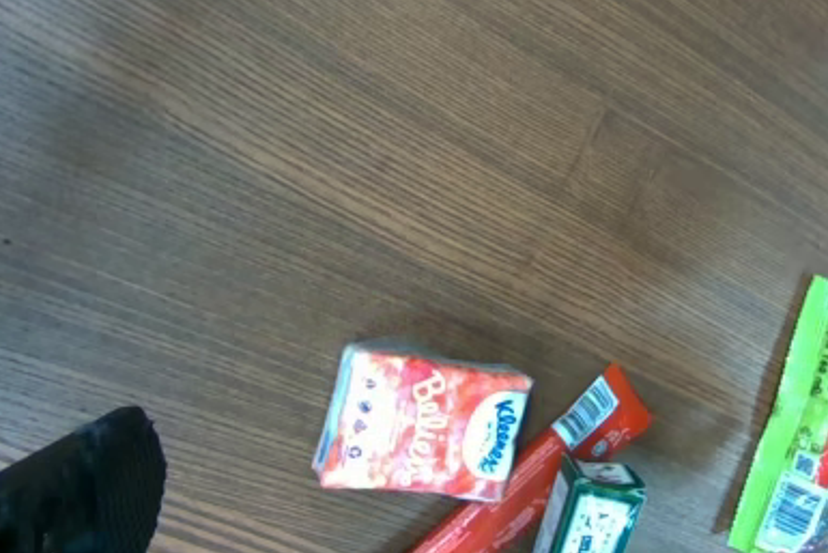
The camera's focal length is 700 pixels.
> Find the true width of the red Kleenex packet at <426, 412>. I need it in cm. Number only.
5.0
